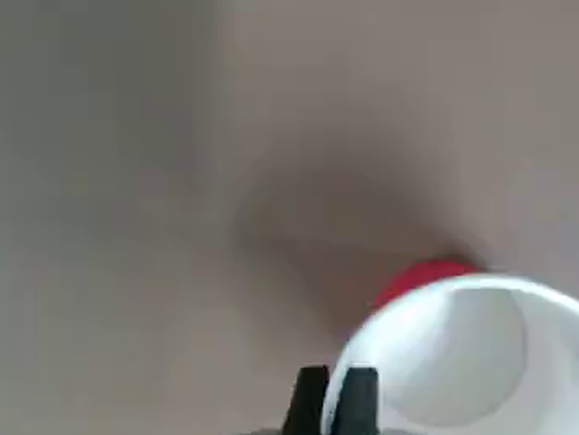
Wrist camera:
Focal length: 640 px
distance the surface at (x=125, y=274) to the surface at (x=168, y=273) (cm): 1.4
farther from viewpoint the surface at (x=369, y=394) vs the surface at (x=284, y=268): surface at (x=284, y=268)
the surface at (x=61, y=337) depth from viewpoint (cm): 22.5
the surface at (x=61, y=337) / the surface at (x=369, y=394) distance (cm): 12.8
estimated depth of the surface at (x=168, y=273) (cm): 21.8
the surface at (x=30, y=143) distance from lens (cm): 22.0
